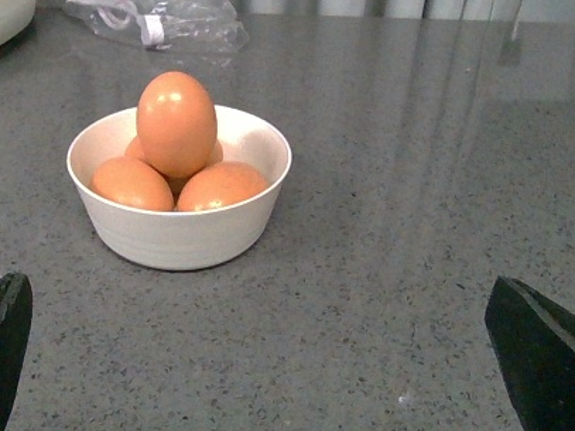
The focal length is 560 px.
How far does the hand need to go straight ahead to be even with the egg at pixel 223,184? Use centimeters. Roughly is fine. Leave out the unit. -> 16
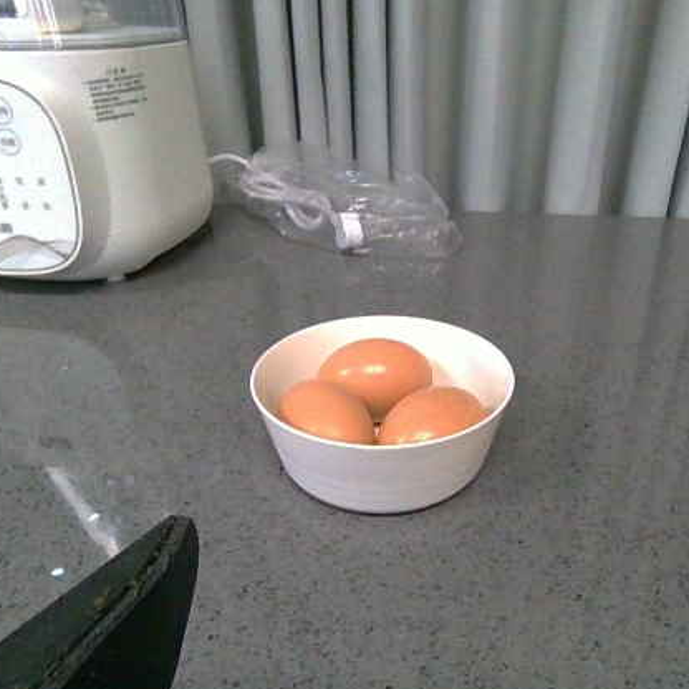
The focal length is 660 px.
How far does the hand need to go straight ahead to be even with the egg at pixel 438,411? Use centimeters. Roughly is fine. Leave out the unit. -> 16
